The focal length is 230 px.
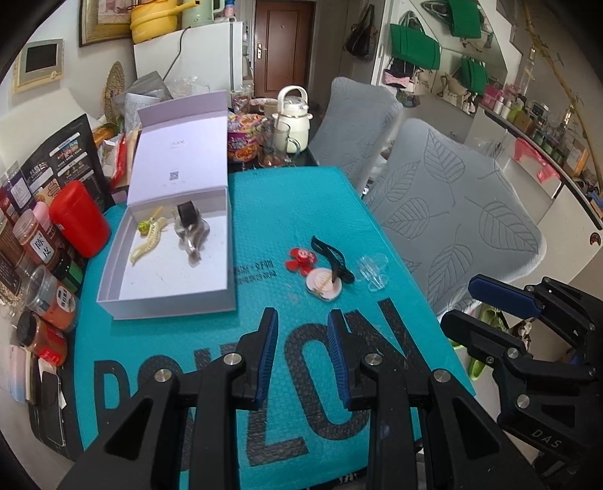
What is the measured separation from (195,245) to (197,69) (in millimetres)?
912

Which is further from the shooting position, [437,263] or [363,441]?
[437,263]

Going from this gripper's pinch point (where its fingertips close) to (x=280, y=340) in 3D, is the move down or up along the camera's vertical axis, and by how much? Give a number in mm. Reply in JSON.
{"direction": "down", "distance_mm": 81}

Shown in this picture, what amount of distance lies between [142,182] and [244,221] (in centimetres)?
23.7

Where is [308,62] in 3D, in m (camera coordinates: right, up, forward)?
(0.128, 3.105, 2.767)

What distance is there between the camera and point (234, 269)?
364 mm

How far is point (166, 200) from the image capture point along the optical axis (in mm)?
386

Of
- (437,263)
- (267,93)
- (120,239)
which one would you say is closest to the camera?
(120,239)

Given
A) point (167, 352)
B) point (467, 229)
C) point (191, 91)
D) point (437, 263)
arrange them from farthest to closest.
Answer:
point (191, 91)
point (437, 263)
point (467, 229)
point (167, 352)

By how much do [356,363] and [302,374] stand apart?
0.227 meters

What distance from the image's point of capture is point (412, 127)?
44.1 centimetres

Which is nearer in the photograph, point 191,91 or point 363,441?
point 363,441

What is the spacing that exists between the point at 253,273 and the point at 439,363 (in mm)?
325

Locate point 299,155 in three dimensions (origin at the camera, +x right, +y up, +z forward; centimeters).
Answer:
(-0.2, 28.9, 62.5)

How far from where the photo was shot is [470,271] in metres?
0.361

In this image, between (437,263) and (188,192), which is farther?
(437,263)

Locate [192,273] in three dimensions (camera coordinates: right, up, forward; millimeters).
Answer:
(-177, -29, 350)

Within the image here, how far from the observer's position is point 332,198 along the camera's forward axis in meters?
0.481

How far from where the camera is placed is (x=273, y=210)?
453 mm

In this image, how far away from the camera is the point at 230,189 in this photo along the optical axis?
0.476 meters

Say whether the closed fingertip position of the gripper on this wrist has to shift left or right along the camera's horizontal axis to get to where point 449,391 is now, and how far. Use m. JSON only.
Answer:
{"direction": "right", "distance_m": 0.049}

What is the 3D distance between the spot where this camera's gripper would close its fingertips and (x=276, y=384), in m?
0.186

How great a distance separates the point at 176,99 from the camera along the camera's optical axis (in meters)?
0.375

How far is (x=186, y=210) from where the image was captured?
339 millimetres

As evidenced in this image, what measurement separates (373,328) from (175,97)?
0.871m

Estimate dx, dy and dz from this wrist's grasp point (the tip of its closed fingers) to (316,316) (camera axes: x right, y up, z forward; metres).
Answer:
(0.024, -0.053, 0.195)

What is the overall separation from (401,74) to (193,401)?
6.824 feet
